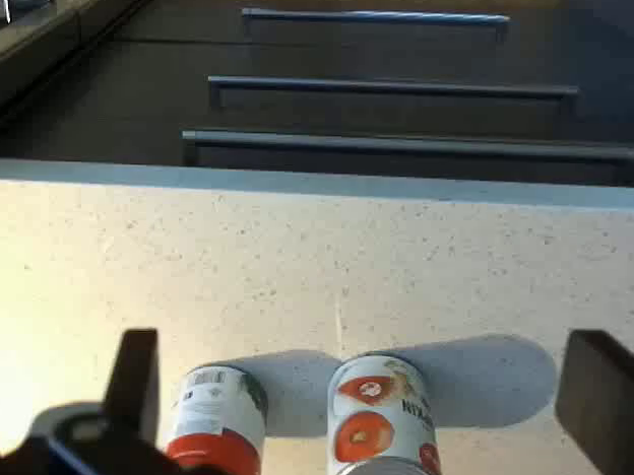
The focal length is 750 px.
distance from the red-banded can located at (216, 419) to point (232, 399) is roughly 1.0 in
The 3D distance between point (168, 23) and point (453, 383) comes to 26.9 in.
Comparing point (168, 23) and the red-banded can located at (216, 419), the more distant object is point (168, 23).
For point (141, 380) versus point (453, 383), closer to the camera is point (141, 380).
The image puts point (232, 399) at a depth of 20.5 in.
Of point (391, 112) and point (123, 70), the more distant from the viewpoint is point (123, 70).
The depth at point (81, 418) is 4.4 in.
